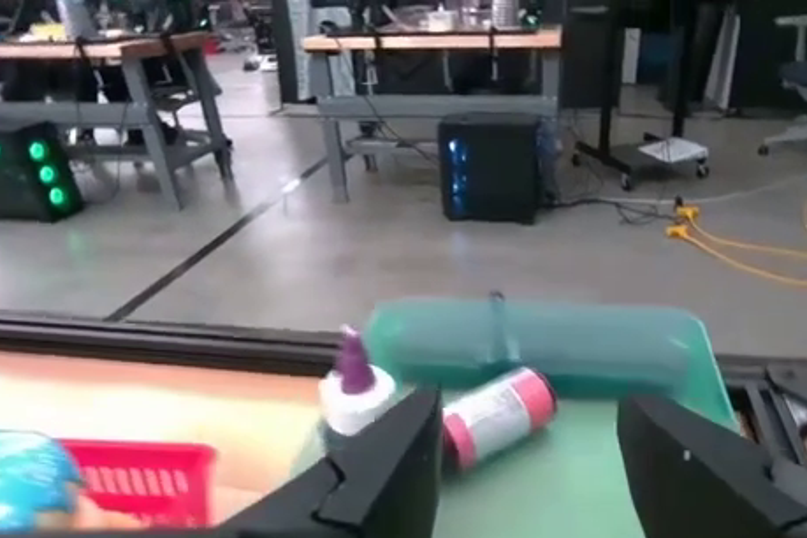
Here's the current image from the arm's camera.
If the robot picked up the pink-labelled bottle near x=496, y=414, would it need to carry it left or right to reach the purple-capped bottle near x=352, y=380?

left

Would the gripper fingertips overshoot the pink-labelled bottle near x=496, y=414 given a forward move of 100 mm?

no

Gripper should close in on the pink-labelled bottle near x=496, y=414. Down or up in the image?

down

